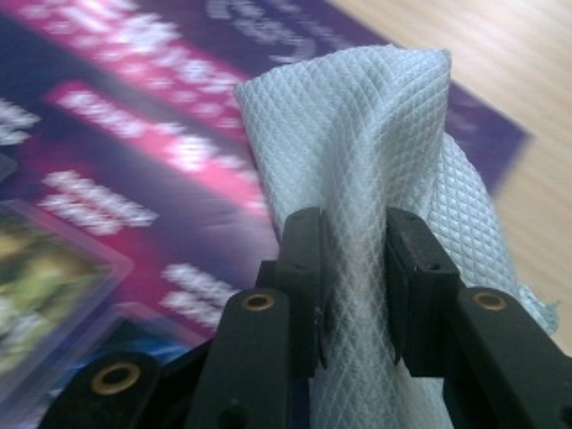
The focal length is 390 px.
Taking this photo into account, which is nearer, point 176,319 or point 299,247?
point 299,247

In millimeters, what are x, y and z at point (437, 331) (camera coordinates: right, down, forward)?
(27, 21, 69)

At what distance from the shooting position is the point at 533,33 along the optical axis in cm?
15.9

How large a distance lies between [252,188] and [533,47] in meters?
0.135

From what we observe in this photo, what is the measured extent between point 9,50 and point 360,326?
0.141 meters

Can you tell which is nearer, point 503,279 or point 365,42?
point 503,279

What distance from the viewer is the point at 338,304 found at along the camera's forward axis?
79mm

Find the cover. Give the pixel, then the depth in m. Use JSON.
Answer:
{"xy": [70, 179], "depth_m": 0.120}

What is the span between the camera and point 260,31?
141 millimetres

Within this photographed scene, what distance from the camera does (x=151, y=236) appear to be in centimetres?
11.4

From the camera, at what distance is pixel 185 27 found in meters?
0.140

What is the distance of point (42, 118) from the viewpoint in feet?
0.413

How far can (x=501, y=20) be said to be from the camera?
0.160 meters

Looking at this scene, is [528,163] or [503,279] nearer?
[503,279]

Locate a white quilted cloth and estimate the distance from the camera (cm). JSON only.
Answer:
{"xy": [365, 115], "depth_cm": 8.9}

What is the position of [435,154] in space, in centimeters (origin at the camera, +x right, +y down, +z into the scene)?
(3.9, -1.6, 9.8)

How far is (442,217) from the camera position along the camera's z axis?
9.7 cm

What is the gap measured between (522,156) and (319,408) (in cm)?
11.7

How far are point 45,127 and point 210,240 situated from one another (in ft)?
0.208
